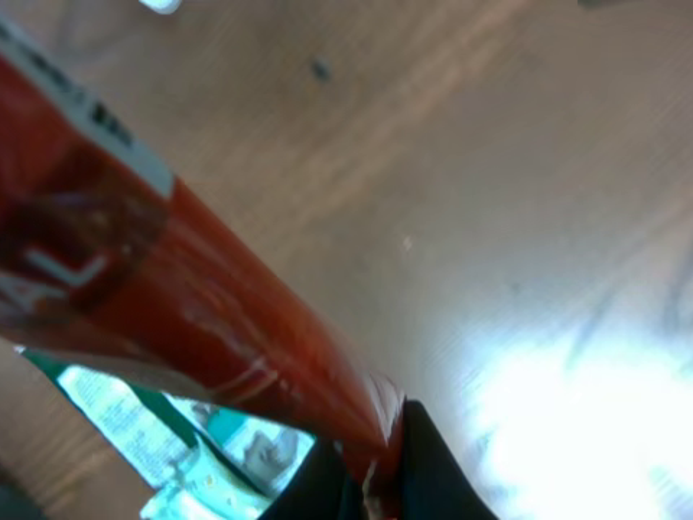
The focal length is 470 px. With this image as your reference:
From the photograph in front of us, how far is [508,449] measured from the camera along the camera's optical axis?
13.50 inches

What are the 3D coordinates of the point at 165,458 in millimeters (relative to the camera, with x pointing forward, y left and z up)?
(383, 145, -160)

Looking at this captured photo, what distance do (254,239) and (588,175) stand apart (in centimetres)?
24.7

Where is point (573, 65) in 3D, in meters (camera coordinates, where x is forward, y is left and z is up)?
(0.313, -0.157, 0.134)

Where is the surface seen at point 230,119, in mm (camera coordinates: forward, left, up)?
(361, 88, 107)

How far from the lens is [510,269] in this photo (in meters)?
0.33

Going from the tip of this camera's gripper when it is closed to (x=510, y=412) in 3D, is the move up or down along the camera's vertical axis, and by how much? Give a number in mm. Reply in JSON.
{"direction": "down", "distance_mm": 79}

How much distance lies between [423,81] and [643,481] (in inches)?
13.02

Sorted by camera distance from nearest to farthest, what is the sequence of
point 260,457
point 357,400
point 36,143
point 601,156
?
1. point 36,143
2. point 357,400
3. point 601,156
4. point 260,457

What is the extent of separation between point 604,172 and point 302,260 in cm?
22.5

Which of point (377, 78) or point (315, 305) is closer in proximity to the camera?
point (377, 78)

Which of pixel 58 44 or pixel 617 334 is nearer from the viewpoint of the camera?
pixel 617 334

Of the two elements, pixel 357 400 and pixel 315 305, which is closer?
pixel 357 400

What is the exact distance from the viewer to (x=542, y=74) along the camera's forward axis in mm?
317

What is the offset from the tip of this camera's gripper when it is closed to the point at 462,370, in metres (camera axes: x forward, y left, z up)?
(0.249, -0.082, -0.048)

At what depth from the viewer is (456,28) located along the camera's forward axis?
12.79 inches

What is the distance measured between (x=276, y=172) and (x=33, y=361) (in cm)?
26.4

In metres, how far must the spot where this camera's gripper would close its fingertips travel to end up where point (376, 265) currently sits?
0.26

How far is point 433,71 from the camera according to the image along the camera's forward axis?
0.33 metres

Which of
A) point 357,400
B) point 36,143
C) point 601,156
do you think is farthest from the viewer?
point 601,156

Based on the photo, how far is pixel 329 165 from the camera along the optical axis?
350 millimetres

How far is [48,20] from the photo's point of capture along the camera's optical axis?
38.2 cm

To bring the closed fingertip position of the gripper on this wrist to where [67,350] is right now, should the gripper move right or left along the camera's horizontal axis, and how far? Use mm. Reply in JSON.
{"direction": "left", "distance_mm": 36}

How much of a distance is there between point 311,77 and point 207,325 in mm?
323

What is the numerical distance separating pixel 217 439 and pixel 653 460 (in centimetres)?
32.4

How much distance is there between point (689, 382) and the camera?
1.034 feet

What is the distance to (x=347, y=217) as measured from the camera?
351 mm
